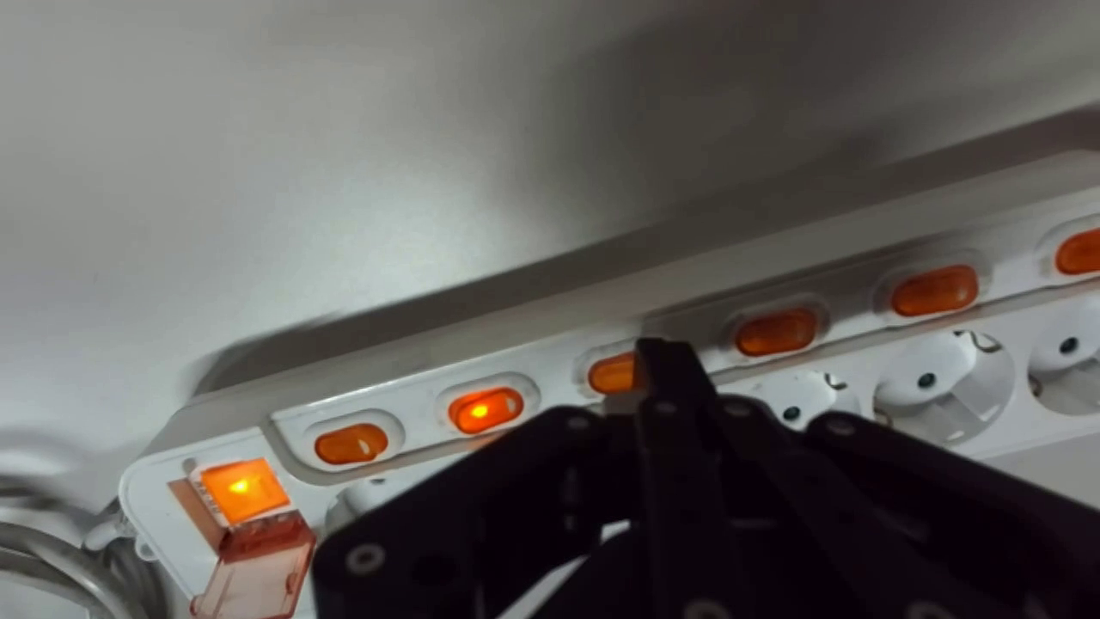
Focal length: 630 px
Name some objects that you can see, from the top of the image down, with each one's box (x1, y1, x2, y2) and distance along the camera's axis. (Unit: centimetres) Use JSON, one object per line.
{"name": "white power strip", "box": [119, 152, 1100, 598], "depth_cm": 17.6}
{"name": "gray cable", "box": [0, 474, 97, 530], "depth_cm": 23.7}
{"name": "gray cable", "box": [0, 523, 149, 619], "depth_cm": 23.2}
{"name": "gray cable", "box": [93, 538, 169, 619], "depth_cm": 24.2}
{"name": "gray cable", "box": [0, 552, 109, 617], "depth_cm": 22.3}

